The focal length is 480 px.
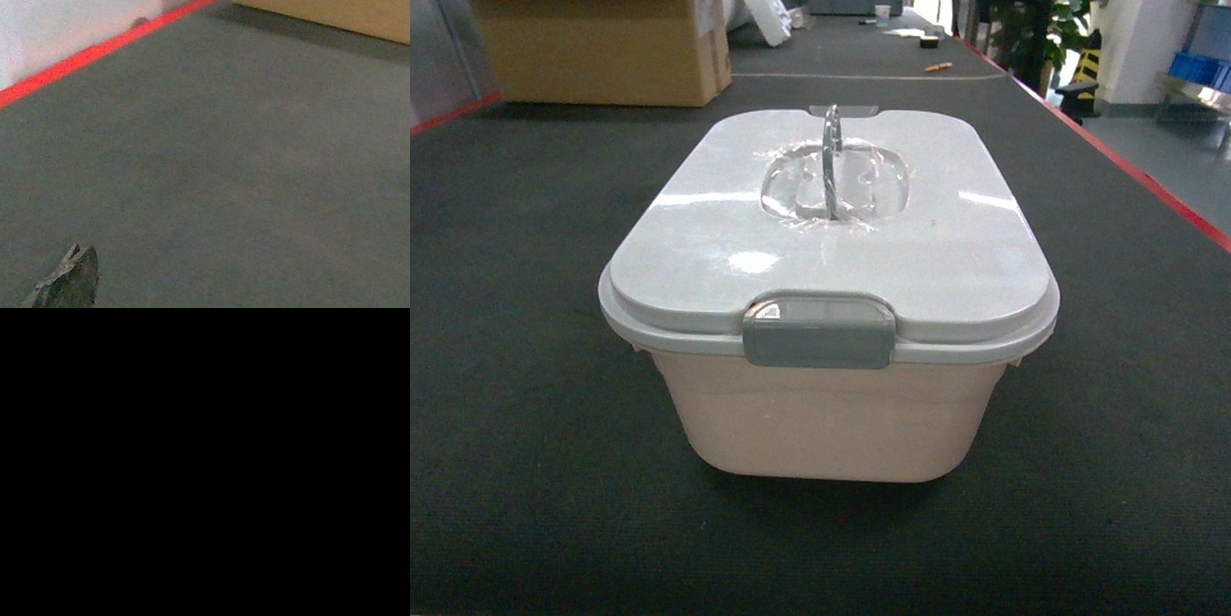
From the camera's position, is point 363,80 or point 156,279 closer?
point 156,279

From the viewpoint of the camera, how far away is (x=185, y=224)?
1.557 feet

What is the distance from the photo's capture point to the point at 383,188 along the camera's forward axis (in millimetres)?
534

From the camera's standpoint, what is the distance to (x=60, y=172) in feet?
1.788

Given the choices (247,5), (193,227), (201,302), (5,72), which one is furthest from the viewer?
(247,5)

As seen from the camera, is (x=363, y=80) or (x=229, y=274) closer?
(x=229, y=274)

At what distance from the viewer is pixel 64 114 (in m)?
0.652

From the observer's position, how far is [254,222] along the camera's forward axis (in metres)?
0.478

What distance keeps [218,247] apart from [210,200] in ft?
0.231

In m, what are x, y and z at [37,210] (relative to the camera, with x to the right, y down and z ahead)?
(-0.167, 0.056, 0.490)

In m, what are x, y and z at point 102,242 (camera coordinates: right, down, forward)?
(-0.095, 0.082, 0.452)

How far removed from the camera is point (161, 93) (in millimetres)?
717

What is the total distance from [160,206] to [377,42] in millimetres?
659

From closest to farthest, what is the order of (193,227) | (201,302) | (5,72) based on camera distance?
(201,302) < (193,227) < (5,72)

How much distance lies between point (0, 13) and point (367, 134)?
54.2 centimetres

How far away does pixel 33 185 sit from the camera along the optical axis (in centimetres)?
52.3

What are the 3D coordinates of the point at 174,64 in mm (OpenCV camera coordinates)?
(-51, -153, 810)

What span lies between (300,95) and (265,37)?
9.95 inches

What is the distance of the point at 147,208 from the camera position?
493mm

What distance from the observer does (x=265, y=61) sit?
0.835 m

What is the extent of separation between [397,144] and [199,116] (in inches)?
10.75

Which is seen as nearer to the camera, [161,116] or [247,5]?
[161,116]

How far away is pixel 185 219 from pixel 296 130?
0.231 metres
